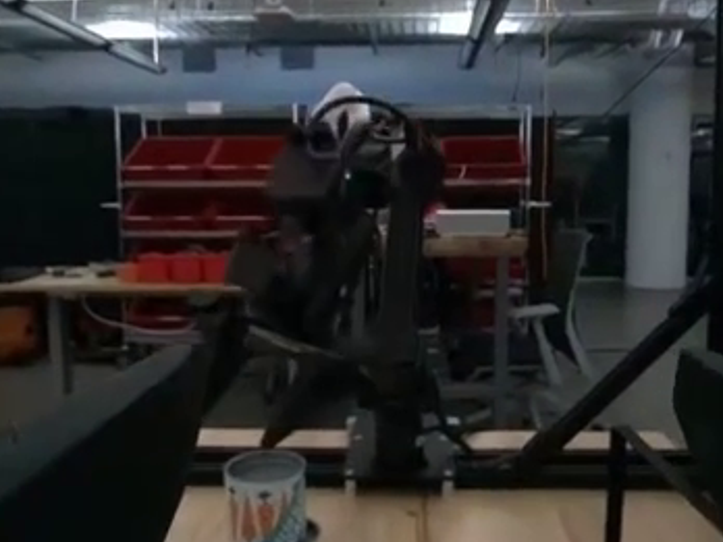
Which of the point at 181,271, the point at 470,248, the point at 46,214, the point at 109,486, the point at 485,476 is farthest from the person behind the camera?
the point at 46,214

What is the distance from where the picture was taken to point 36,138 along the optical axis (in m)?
3.738

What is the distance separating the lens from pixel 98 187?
3715 millimetres

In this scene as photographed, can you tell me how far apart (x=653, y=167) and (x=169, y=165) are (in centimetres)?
362.5

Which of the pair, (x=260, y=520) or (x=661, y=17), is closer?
(x=260, y=520)

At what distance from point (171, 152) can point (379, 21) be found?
2.132 meters

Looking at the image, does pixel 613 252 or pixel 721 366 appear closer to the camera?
pixel 721 366

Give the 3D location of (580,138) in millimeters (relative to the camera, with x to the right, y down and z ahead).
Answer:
(1710, -1037, 5151)

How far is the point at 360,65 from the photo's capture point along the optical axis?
530.6 cm

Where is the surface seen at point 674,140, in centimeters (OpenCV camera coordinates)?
(243.2, -101.9, 509.1)

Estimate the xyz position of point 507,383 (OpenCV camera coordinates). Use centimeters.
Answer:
(61.5, 46.9, 279.1)

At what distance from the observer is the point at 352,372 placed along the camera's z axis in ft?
1.659

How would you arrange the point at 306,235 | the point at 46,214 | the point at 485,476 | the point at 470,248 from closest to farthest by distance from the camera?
1. the point at 306,235
2. the point at 485,476
3. the point at 470,248
4. the point at 46,214

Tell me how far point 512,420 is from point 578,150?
10.365 feet

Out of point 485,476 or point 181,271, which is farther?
point 181,271

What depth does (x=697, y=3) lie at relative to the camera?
453.2 cm

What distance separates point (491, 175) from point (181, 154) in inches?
64.30

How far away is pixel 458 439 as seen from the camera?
2.650 feet

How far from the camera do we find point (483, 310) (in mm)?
3140

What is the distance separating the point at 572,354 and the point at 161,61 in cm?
400.9

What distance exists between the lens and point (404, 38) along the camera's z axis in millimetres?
5166

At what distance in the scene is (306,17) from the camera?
4.813 meters

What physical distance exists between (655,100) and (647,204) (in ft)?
2.660
